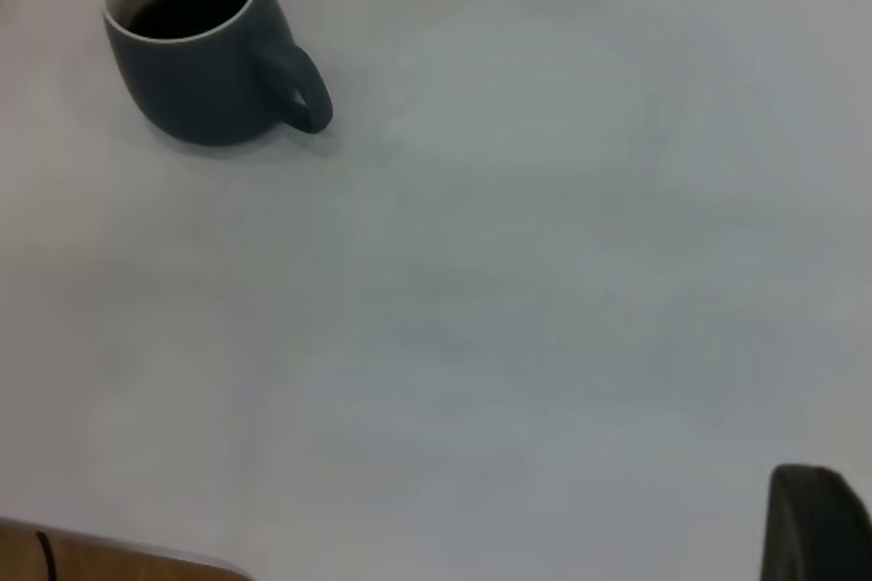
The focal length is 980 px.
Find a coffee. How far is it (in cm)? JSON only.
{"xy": [188, 10], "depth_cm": 57.2}
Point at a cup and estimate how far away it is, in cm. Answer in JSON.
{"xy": [217, 86], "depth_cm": 53.9}
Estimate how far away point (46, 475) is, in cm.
47.5
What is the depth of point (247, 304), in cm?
52.4
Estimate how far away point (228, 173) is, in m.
0.57
